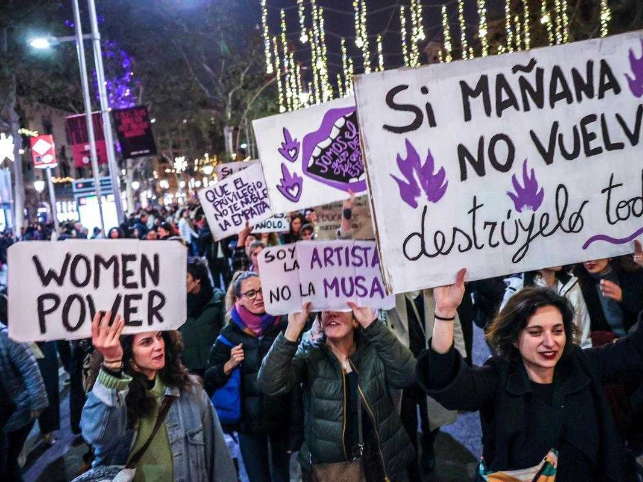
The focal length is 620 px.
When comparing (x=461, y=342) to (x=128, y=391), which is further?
(x=461, y=342)

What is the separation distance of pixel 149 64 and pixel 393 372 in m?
30.7

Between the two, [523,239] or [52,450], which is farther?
[52,450]

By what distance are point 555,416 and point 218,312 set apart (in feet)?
11.1

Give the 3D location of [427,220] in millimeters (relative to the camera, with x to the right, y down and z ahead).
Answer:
(456, -89, 2655)

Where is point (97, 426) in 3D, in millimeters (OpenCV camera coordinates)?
(-964, 802, 2674)

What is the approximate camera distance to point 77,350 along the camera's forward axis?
199 inches

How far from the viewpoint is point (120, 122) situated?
67.8 ft

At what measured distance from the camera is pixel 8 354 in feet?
16.6

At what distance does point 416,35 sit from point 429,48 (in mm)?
47763

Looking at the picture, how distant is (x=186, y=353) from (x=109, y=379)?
2616 mm

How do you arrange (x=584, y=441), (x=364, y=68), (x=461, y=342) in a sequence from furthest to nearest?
1. (x=364, y=68)
2. (x=461, y=342)
3. (x=584, y=441)

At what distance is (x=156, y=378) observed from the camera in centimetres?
315

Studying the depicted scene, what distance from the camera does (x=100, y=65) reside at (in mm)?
20516

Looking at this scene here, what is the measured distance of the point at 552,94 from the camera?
275 centimetres

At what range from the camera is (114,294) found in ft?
9.81

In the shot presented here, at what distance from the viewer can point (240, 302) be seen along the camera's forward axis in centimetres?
434

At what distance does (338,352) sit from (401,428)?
582 mm

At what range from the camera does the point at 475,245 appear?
8.81 ft

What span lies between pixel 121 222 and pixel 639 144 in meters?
19.4

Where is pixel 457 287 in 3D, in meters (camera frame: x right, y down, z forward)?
(0.58, 0.20, 2.64)

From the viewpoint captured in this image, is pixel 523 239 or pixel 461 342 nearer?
pixel 523 239

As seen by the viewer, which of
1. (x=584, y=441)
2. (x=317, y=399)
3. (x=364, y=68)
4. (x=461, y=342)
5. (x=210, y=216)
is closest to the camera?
(x=584, y=441)
